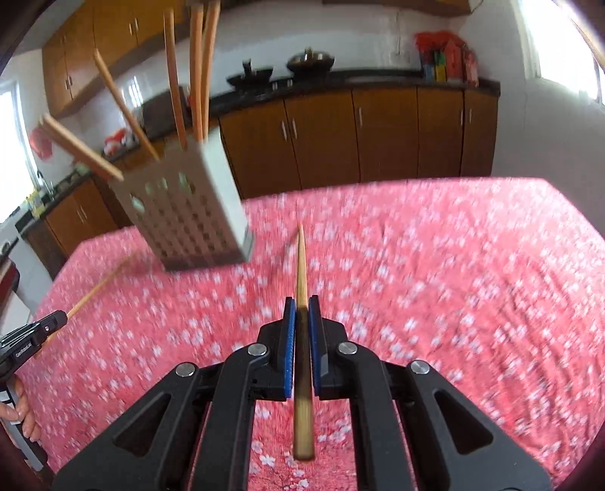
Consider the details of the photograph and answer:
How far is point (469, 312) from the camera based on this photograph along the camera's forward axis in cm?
16.2

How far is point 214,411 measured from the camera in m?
0.049

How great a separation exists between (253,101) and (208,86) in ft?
3.810

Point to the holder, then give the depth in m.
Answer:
(182, 212), 0.216 m

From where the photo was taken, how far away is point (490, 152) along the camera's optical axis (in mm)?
1246

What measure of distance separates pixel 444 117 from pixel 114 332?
1.735 metres

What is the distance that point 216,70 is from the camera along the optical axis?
131.8 centimetres

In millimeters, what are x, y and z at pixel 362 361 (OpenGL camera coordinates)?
(20, -39, -70)

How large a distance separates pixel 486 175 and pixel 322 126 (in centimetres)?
137.9

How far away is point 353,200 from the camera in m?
0.330

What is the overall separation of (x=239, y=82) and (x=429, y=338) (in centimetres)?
154.0

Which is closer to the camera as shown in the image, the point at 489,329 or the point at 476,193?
the point at 489,329

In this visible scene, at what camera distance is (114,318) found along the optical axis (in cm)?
22.3

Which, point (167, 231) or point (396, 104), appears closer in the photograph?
point (167, 231)

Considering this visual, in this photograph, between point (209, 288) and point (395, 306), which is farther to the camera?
point (209, 288)

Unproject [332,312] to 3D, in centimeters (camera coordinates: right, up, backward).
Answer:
(2.6, -5.8, -19.6)

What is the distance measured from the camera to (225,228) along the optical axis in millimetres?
234

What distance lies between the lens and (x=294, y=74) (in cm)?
119.3
